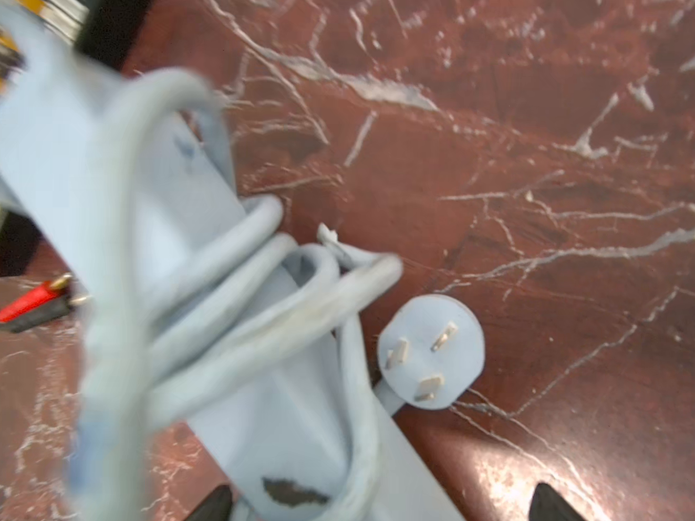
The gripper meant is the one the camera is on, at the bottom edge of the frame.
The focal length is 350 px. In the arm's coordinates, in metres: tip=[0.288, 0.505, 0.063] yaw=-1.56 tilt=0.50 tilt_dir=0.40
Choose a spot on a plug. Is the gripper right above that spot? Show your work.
Plug: at (432, 347)
Going straight down, the gripper lands at: (382, 501)
Gap right in the image ≈ 0.010 m
Gap up in the image ≈ 0.034 m
Image right, in the arm's axes = (cos(yaw), sin(yaw)) = (cos(-1.56), sin(-1.56)) = (0.011, -1.000)
Image up, in the arm's axes = (-sin(yaw), cos(yaw)) = (1.000, 0.011)
Move = gap right × image right + gap up × image up = 0.010 × (0.011, -1.000) + 0.034 × (1.000, 0.011) = (0.034, -0.010) m
New position = tip + move = (0.288, 0.505) + (0.034, -0.010) = (0.322, 0.495) m
Length of the move = √(0.034² + (-0.010)²) = 0.035 m
Lined up (within 0.02 m)? 0.035 ≥ 0.02, so no
